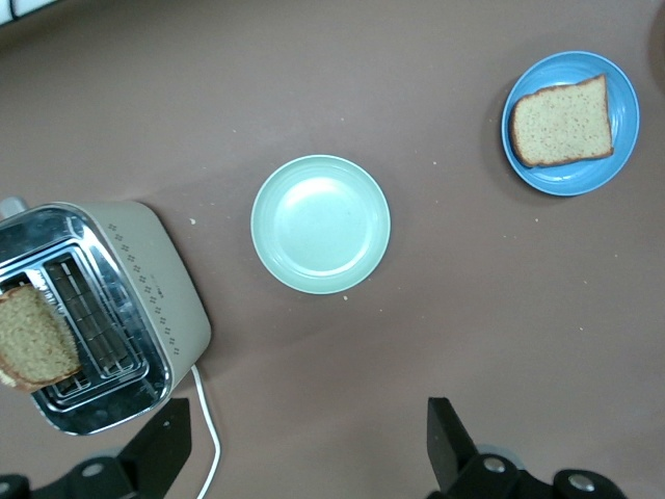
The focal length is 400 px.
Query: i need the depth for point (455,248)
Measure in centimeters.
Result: Approximately 61.0 centimeters.
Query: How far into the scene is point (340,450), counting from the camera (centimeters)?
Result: That's 65.2 centimeters.
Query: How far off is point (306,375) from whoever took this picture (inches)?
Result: Close to 24.9 inches.
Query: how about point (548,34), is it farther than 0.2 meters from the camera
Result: yes
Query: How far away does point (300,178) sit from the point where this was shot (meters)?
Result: About 0.579 meters.
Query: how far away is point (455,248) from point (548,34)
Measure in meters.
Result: They're about 0.331 meters apart.
